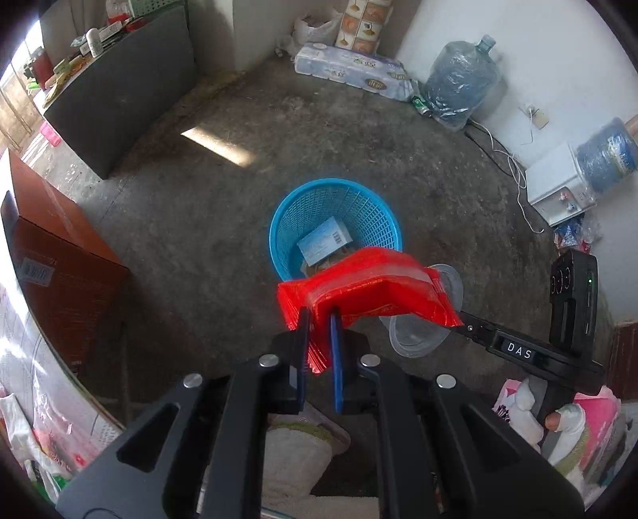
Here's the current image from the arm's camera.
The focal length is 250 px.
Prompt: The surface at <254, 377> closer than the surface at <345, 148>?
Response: Yes.

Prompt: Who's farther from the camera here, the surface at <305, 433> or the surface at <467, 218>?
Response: The surface at <467, 218>.

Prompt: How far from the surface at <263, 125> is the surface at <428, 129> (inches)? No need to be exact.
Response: About 27 inches.

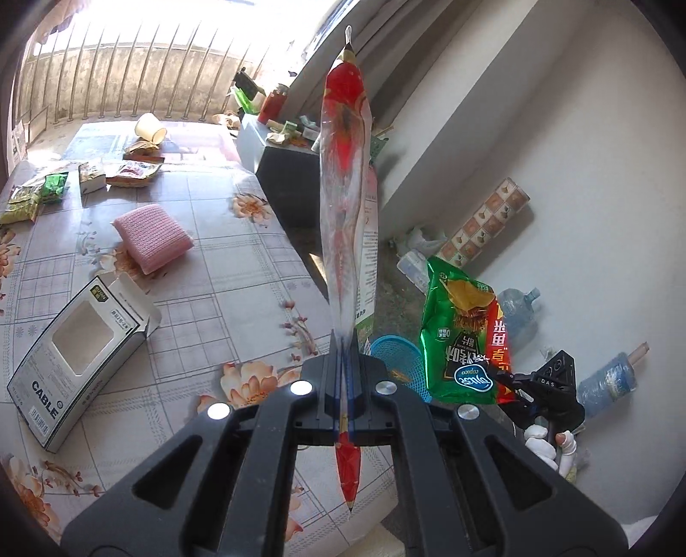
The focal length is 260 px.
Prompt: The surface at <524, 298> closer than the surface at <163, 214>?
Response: No.

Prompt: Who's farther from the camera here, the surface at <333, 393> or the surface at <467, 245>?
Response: The surface at <467, 245>.

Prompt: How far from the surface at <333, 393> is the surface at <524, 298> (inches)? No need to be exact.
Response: About 61 inches.

